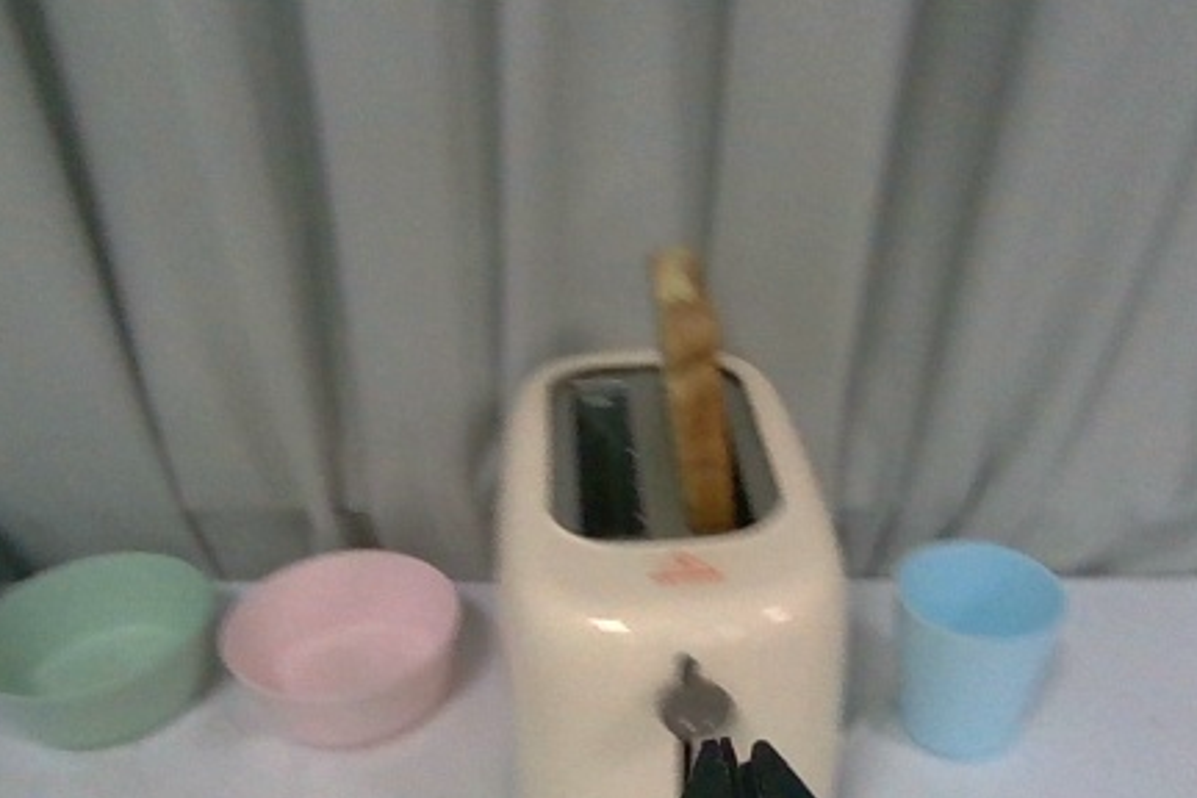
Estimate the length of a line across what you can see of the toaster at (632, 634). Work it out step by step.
Physical size ≈ 12.2 cm
Edges: (502, 643), (847, 620)
Size in pixels = √((847 - 502)² + (643 - 620)²) = 346 px
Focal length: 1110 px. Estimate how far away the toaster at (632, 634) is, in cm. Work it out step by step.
Distance = focal length × physical size / size in pixels = 1110 × 12.2 / 346 = 39.1 cm
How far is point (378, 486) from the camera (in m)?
0.596
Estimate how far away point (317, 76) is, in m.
0.462
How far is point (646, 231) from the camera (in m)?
0.514
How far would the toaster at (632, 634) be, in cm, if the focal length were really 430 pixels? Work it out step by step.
Distance = focal length × physical size / size in pixels = 430 × 12.2 / 346 = 15.2 cm
